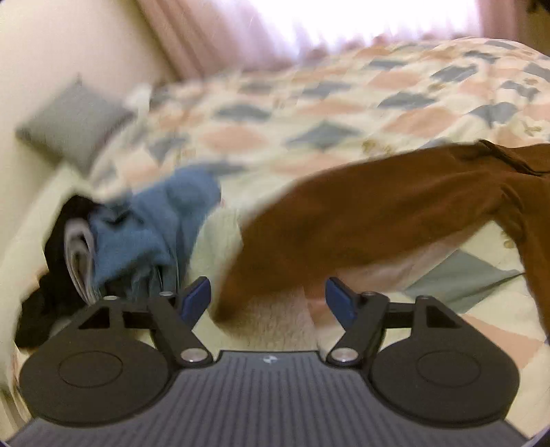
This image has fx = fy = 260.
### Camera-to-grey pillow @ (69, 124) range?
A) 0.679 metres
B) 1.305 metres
A

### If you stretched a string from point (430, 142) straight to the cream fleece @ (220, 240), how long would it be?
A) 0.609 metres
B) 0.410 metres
B

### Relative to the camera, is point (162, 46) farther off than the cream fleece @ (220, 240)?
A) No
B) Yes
B

